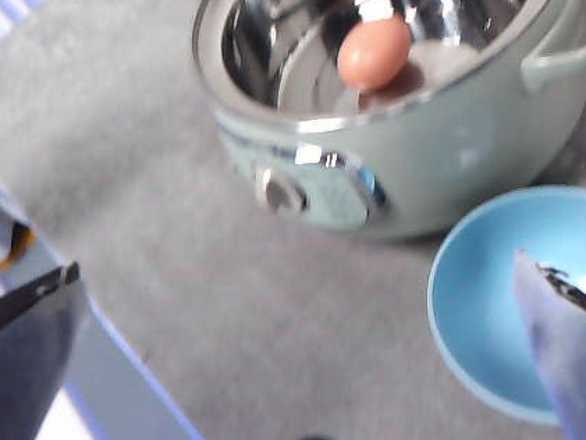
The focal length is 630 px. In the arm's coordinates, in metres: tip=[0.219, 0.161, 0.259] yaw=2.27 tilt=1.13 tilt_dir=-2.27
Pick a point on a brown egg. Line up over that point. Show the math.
Brown egg: pixel (375, 53)
Going straight down, the gripper lands: below the picture
Gap right in the picture: about -0.005 m
Gap up in the picture: about 0.261 m
Picture right, in the arm's axes = (cos(yaw), sin(yaw)) = (cos(2.27), sin(2.27)) = (-0.644, 0.765)
Picture up, in the arm's axes = (-sin(yaw), cos(yaw)) = (-0.765, -0.644)
Move = gap right * picture right + gap up * picture up = -0.005 * (-0.644, 0.765) + 0.261 * (-0.765, -0.644) = (-0.196, -0.172) m
New position = tip + move = (0.219, 0.161) + (-0.196, -0.172) = (0.023, -0.011) m
Distance to move = sqrt((-0.196)^2 + (-0.172)^2) = 0.261 m
Lined up before the move (within 0.02 m)? 0.261 >= 0.02, so no
